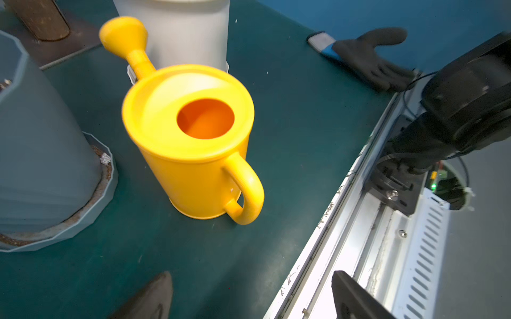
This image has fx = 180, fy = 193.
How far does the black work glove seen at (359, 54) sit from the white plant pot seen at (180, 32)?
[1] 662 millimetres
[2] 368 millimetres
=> 2
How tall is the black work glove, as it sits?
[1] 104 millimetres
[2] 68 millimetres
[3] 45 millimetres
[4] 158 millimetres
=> 2
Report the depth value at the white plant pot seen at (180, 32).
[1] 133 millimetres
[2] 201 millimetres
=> 2
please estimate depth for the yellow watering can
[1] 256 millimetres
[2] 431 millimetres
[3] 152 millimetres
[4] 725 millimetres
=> 3
